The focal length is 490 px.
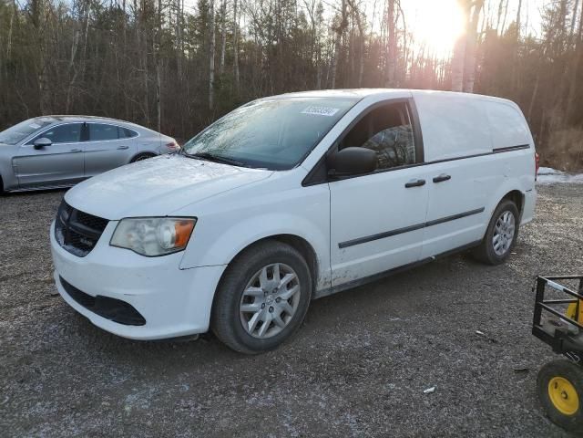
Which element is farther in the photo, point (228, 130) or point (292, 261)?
point (228, 130)

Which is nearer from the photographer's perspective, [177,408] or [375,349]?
[177,408]

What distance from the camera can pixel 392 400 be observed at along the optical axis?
2914 millimetres

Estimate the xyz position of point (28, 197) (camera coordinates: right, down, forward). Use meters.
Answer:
(-4.62, -0.38, 8.55)

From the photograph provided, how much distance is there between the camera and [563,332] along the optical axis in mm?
2680

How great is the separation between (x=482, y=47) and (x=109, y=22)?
22935 mm

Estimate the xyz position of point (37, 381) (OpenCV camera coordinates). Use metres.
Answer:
(-1.57, 1.00, 3.00)

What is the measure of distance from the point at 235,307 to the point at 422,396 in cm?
128

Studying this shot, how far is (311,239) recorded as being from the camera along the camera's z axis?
3445mm

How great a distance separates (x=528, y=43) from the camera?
29766 millimetres

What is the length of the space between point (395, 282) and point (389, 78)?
14.2m

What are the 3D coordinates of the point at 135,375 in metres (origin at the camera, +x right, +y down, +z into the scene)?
(-1.00, 1.00, 3.11)

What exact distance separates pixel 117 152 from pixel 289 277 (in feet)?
23.5

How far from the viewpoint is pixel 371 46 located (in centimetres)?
3095

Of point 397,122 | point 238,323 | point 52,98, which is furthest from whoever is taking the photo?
point 52,98

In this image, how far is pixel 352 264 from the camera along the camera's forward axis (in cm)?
379

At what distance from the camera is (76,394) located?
289 centimetres

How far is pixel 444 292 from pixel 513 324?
0.76m

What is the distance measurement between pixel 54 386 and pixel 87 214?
107 centimetres

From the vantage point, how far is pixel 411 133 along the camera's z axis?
4227 millimetres

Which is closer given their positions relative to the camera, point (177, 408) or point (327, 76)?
point (177, 408)

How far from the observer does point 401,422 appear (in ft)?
8.93

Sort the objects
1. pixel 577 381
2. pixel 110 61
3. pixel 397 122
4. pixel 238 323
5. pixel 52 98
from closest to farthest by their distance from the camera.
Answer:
pixel 577 381 → pixel 238 323 → pixel 397 122 → pixel 52 98 → pixel 110 61
